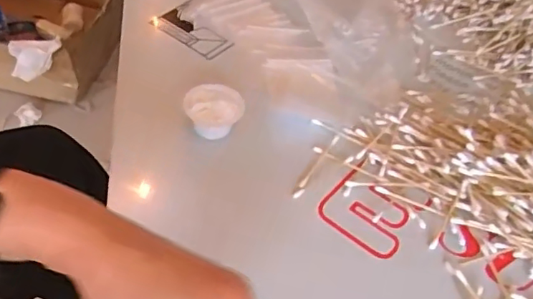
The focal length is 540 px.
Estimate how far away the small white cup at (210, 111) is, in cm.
50.1
